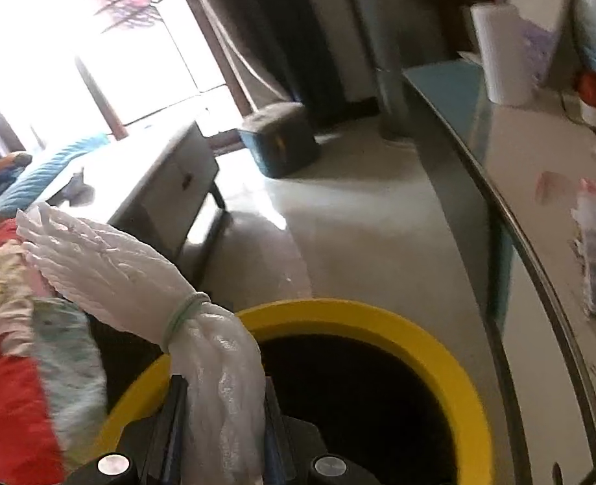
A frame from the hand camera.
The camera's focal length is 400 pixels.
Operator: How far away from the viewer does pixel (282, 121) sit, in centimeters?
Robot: ~157.6 centimeters
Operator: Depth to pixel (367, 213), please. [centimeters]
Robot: ~129.5 centimeters
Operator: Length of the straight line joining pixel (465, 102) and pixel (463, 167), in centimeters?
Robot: ~21.2 centimeters
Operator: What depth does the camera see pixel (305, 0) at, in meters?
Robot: ~1.562 meters
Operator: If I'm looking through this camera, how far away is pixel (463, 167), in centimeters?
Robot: ~61.3 centimeters
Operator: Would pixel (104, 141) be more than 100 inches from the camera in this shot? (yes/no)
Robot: No
